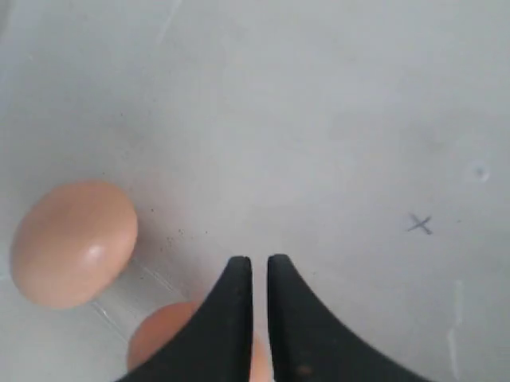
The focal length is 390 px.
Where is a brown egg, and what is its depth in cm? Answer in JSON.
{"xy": [75, 239], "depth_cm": 14.7}
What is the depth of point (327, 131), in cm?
15.1
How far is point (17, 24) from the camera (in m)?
0.182
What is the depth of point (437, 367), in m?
0.063
